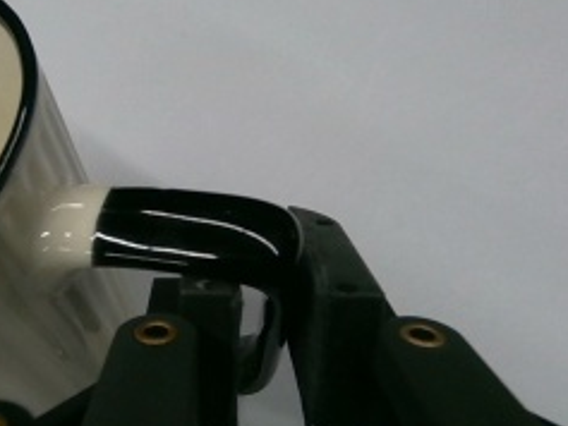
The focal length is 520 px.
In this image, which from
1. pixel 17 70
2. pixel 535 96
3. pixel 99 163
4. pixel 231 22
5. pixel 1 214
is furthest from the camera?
pixel 231 22

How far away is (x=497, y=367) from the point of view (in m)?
0.150

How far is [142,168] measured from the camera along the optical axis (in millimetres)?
183

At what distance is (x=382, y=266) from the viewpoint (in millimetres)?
166

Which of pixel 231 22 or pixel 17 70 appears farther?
pixel 231 22

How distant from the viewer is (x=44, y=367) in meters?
0.068

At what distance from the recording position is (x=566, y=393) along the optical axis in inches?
5.80

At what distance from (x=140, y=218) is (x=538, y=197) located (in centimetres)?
15.6

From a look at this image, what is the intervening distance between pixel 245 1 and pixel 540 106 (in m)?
0.131

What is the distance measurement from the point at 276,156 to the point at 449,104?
70 mm

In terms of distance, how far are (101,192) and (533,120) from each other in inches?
6.97

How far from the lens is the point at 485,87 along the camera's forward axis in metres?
0.212

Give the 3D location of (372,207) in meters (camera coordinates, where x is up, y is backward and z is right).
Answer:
(0.002, -0.178, 0.028)

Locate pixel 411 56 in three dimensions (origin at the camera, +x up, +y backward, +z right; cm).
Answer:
(6.4, -22.2, 5.1)

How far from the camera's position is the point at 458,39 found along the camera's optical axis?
229mm

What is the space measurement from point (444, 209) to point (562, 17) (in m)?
0.119

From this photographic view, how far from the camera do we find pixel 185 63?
0.707 ft

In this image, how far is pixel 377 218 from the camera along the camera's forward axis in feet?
0.577

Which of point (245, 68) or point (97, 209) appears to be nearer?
point (97, 209)

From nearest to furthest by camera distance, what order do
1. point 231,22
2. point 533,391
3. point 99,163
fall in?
1. point 533,391
2. point 99,163
3. point 231,22

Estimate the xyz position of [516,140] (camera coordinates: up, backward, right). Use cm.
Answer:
(2.6, -19.7, 8.1)

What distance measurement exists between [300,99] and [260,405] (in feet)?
0.385

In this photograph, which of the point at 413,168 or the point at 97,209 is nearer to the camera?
the point at 97,209
